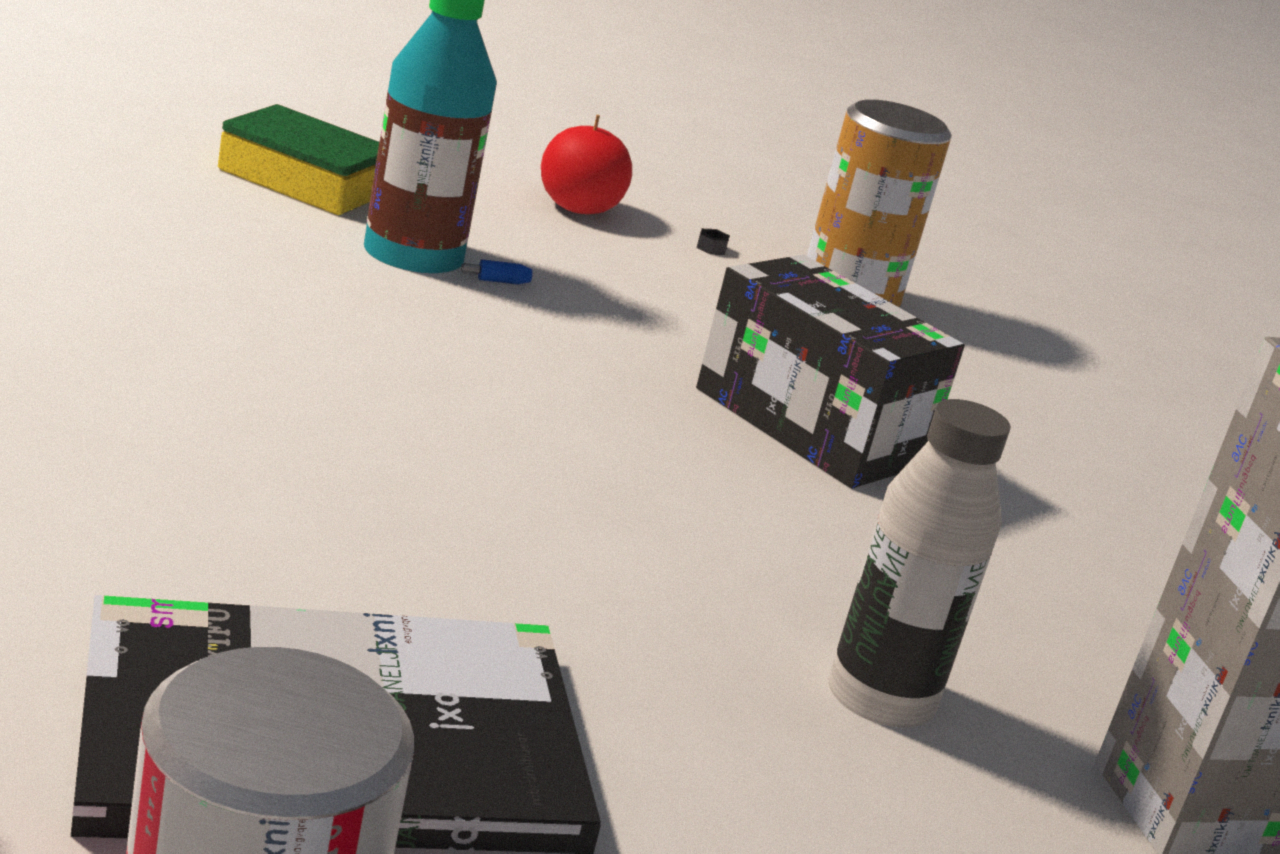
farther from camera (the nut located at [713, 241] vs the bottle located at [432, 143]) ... The nut.
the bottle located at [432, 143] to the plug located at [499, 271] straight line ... 3.4 inches.
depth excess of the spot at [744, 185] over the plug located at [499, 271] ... 10.3 inches.
